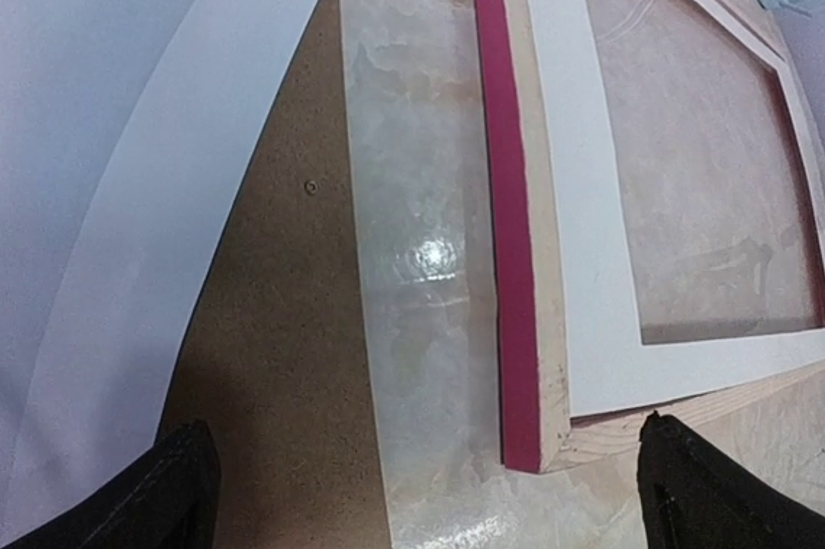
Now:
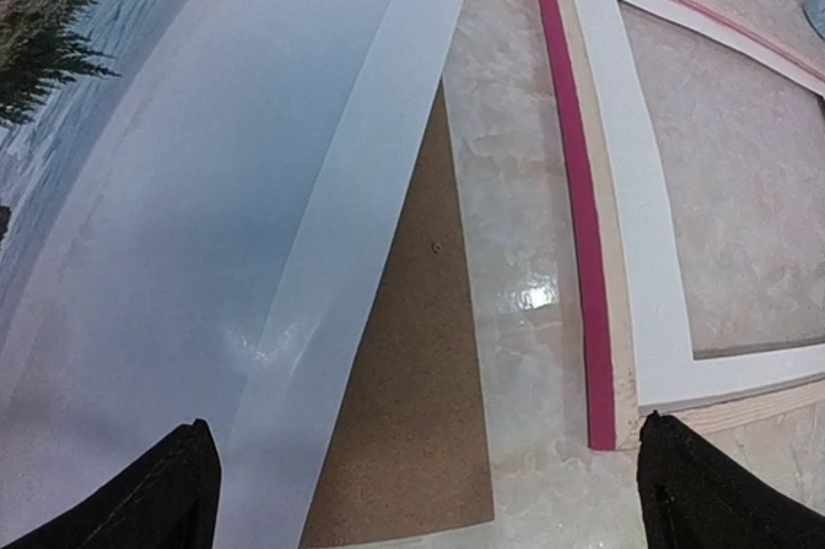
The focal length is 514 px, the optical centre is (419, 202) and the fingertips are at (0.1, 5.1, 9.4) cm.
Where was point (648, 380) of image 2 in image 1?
[583, 379]
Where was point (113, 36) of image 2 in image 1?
out of view
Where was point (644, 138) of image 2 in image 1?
[587, 70]
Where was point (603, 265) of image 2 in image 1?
[529, 221]
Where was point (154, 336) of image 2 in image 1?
out of view
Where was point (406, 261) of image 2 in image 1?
[266, 204]
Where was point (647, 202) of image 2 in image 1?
[588, 146]
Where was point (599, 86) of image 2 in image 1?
out of view
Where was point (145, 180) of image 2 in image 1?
out of view
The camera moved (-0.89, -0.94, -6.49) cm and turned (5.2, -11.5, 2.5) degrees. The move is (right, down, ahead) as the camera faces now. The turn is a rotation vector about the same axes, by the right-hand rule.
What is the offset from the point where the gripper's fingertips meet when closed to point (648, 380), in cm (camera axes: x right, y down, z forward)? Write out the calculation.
In image 1: (583, 379)
Lens distortion: too large to triangulate
Estimated depth ~ 22.0 cm
Right of the camera ~ 11.1 cm
Down from the camera ~ 8.6 cm
Offset = (right, down, depth) - fingertips = (11.1, 8.6, 22.0) - (0.1, 5.1, 9.4) = (11.0, 3.5, 12.6) cm
Is that point where the fingertips would close? no
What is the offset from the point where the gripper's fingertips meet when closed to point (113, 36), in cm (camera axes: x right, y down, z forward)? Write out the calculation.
In image 1: out of view, so can't triangulate
Estimated depth ~ 20.8 cm
Right of the camera ~ -14.7 cm
Down from the camera ~ -8.0 cm
Offset = (right, down, depth) - fingertips = (-14.7, -8.0, 20.8) - (0.1, 5.1, 9.4) = (-14.8, -13.1, 11.4) cm
Is that point where the fingertips would close? no
